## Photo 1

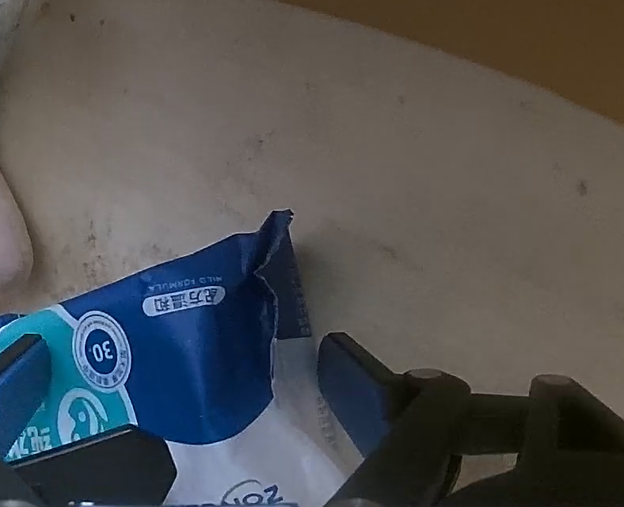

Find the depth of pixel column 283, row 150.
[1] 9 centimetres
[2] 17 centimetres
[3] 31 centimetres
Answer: 2
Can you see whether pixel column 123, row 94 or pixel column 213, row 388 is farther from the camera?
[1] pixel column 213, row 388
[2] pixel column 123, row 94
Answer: 2
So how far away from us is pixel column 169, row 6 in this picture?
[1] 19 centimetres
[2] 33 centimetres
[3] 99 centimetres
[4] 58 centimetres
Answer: 1
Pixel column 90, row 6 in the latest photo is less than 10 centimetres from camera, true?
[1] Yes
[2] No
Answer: 2
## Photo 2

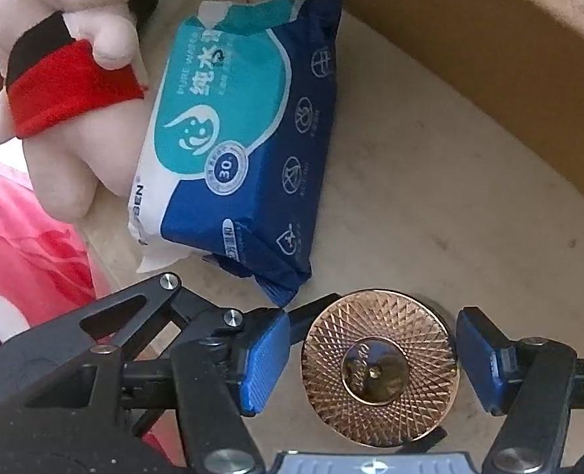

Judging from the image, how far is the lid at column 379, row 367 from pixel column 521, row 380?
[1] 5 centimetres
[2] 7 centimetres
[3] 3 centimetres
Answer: 1
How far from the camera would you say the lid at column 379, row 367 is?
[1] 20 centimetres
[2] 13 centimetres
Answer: 2
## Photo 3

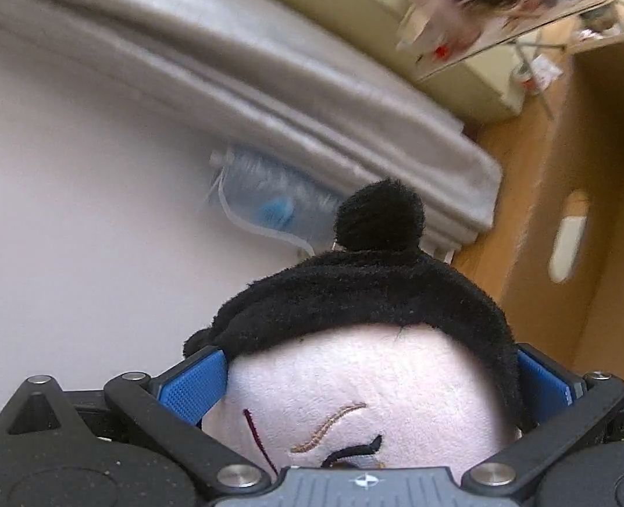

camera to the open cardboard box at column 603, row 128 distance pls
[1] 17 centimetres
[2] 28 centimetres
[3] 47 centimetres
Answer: 2
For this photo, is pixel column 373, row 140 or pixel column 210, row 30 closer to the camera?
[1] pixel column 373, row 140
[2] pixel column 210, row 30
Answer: 2
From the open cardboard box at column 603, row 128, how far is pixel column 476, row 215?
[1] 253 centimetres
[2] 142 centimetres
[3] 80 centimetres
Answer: 3
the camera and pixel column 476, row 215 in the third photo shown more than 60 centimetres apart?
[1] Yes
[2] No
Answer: 1
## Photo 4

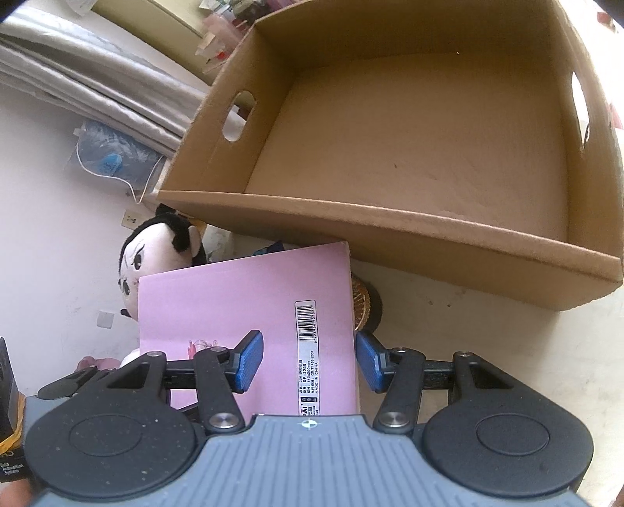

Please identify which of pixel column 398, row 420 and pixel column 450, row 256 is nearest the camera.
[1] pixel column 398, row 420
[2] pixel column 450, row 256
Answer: 1
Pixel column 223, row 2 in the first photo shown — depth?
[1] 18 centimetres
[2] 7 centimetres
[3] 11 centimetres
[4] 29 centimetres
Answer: 1
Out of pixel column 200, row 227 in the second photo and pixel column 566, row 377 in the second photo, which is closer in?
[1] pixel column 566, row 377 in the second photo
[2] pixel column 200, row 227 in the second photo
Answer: 1
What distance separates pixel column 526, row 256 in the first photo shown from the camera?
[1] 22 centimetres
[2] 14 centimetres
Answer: 2
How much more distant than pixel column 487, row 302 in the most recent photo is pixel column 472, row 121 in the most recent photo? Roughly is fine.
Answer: 3 centimetres
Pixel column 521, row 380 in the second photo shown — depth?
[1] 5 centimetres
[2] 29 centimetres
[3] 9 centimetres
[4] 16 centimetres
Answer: 3
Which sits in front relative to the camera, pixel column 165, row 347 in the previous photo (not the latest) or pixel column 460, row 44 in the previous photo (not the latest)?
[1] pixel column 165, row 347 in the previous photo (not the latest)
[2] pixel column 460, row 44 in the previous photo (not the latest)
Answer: 2
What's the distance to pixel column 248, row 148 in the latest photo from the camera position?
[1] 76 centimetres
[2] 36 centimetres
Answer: 2
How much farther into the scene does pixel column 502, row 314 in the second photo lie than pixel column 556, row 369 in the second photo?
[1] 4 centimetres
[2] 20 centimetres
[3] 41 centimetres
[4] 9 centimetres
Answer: 4
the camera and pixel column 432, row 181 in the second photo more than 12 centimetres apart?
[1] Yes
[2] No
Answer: 1
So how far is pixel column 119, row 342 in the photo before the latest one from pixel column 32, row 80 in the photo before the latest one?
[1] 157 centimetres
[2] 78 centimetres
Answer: 2
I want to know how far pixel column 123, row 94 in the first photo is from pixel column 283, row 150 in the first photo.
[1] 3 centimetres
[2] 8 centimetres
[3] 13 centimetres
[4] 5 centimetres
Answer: 2
